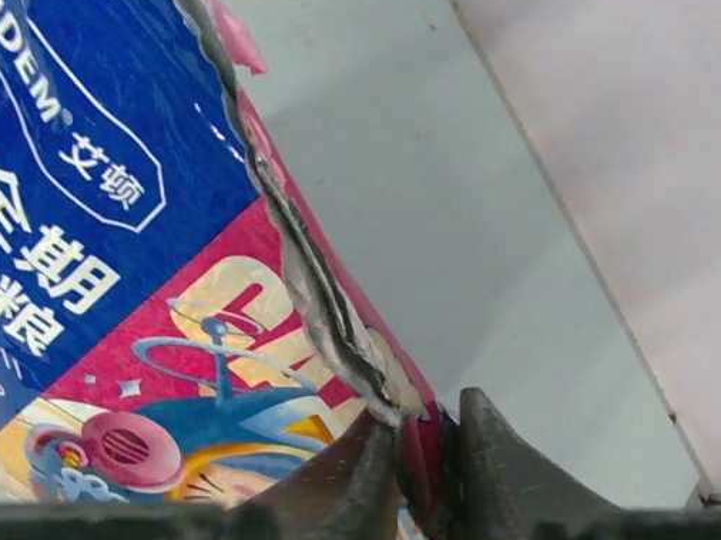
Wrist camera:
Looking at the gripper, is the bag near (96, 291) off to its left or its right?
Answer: Left.
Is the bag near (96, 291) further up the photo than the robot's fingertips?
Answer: Yes.
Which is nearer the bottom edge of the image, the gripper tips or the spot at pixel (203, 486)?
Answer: The spot at pixel (203, 486).
